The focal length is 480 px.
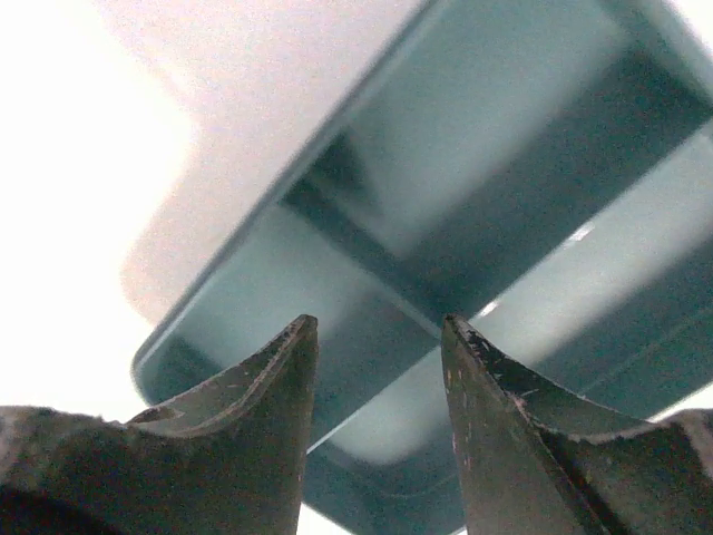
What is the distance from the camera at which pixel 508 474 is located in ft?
0.240

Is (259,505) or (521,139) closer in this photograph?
(259,505)

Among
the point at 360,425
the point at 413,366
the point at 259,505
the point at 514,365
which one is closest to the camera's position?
the point at 259,505

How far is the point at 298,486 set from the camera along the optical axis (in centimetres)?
11.6

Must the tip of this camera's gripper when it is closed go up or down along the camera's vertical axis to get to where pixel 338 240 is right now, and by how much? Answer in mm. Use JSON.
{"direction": "up", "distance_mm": 27}

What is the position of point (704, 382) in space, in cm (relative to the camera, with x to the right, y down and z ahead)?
(12.3, 4.1, 16.2)

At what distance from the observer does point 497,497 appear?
0.266 feet

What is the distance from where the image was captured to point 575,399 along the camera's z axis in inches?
3.20

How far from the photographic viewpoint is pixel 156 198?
0.182 metres

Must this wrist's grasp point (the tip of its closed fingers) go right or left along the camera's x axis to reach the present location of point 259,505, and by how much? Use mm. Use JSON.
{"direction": "left", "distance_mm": 23}

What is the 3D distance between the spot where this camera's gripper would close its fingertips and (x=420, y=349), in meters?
0.037

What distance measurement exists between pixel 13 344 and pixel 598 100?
260mm

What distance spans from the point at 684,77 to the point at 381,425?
0.175 metres

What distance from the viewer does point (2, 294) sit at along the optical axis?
0.695 ft

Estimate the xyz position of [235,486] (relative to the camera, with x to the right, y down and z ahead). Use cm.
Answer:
(-1.7, 3.1, 6.8)

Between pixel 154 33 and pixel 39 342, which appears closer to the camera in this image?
pixel 154 33

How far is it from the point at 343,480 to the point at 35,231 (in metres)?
0.173

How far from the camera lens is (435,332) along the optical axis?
0.544 ft

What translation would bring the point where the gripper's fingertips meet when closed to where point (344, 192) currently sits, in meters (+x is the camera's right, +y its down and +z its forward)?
(-0.011, -0.044, 0.020)

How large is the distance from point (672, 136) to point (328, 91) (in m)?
0.106

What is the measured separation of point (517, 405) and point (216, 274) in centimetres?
10.9

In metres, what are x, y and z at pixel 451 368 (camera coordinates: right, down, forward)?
(0.026, 0.028, 0.131)

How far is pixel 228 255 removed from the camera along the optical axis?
0.501 ft

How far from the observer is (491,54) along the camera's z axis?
14.5 cm

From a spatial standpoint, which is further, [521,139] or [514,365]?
[521,139]

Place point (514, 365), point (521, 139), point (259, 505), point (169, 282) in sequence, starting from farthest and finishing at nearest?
point (169, 282) → point (521, 139) → point (514, 365) → point (259, 505)

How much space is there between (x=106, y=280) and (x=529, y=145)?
0.173m
